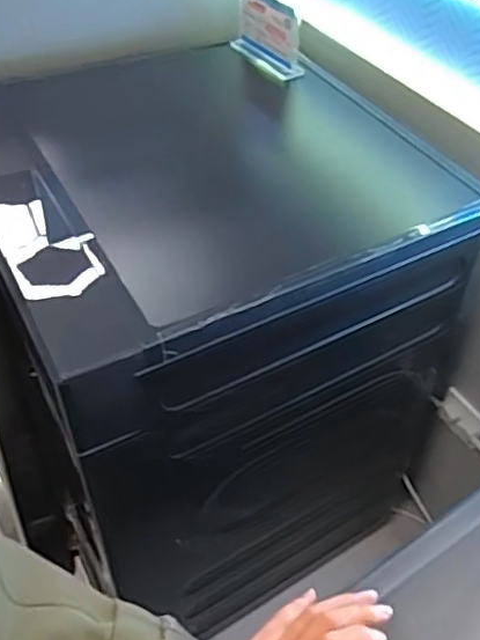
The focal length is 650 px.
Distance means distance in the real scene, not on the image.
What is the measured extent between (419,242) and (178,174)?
56.5cm

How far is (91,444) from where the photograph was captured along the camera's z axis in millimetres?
689

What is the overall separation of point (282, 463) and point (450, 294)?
0.34m

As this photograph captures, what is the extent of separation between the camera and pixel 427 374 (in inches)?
43.52

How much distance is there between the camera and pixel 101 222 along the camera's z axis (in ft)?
4.15

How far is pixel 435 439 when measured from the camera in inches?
49.42

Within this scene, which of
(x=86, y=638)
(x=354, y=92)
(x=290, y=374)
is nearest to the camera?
(x=86, y=638)

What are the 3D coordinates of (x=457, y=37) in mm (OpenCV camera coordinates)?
(317, -412, 893)

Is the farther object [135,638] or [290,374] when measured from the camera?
[290,374]

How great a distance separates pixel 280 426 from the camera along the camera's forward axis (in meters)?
0.87

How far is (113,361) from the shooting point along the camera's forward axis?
618 millimetres

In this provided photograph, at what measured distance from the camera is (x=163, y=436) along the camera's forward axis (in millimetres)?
735

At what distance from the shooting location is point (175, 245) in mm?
1316

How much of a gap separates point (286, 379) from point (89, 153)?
59.0 centimetres

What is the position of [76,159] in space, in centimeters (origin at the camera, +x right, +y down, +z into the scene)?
(-28.4, -28.3, 114.6)

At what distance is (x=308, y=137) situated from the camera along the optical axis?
3.809ft

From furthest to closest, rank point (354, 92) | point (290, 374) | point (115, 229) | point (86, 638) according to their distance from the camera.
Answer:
1. point (115, 229)
2. point (354, 92)
3. point (290, 374)
4. point (86, 638)

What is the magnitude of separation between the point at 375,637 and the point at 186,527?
0.56 m

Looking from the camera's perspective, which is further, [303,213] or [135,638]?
[303,213]

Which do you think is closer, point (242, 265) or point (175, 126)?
point (175, 126)

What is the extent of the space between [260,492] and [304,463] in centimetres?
7.8

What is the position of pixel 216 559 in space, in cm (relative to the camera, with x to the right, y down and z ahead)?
(-3.3, 36.6, 104.9)

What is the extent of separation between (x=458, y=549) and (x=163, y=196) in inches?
34.42
